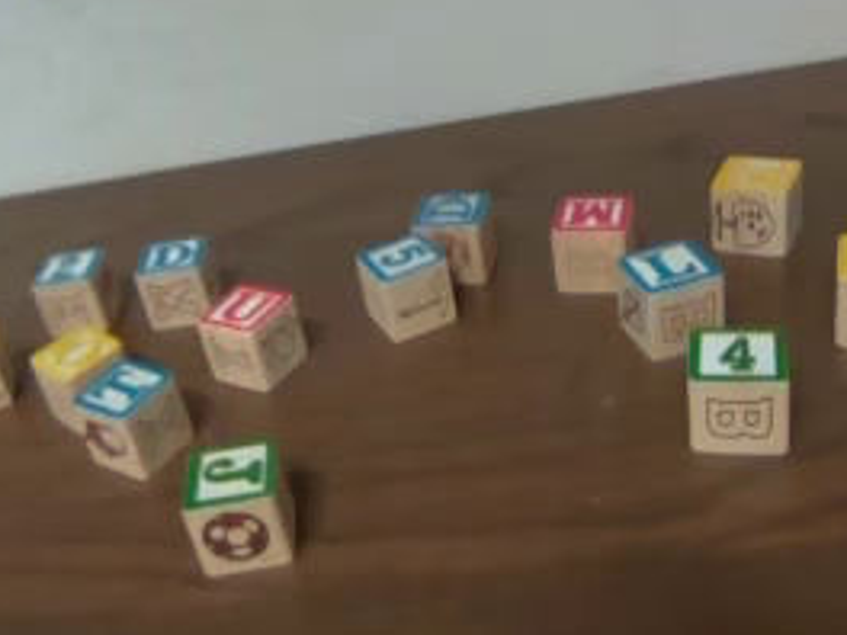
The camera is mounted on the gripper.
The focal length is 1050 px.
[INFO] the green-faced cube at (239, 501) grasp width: 3.4 centimeters
